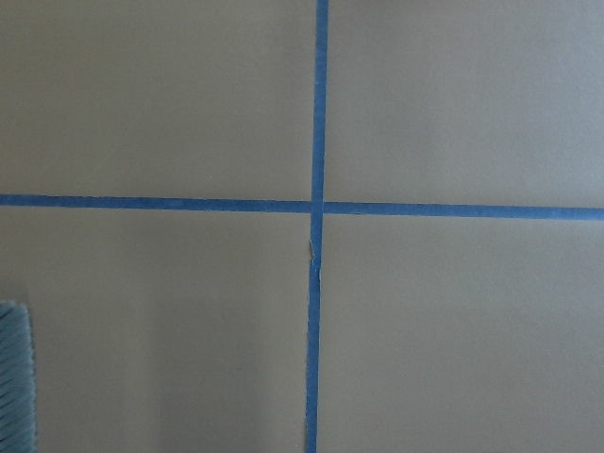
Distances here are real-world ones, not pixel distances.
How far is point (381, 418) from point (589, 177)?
26.7 centimetres

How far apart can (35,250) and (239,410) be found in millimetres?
221

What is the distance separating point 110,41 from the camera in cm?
37.5

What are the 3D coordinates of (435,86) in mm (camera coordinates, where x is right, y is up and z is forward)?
(112, 117, 369)

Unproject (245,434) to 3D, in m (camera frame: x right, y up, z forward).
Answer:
(-0.048, -0.176, 0.367)

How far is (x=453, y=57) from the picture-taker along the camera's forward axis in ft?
1.211

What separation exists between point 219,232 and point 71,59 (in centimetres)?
19.7

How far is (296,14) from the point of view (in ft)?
1.222

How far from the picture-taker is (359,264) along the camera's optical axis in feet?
1.207

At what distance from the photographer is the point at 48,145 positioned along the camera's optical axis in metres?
0.375

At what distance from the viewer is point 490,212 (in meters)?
0.366

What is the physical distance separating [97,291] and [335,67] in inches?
10.95

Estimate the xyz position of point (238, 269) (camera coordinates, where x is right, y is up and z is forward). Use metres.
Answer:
(-0.055, -0.038, 0.370)

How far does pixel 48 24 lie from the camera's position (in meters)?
0.376

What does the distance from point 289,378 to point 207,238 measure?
0.451ft

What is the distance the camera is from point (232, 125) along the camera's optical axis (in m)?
0.372

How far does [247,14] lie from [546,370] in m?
0.392

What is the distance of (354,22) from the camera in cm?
37.1
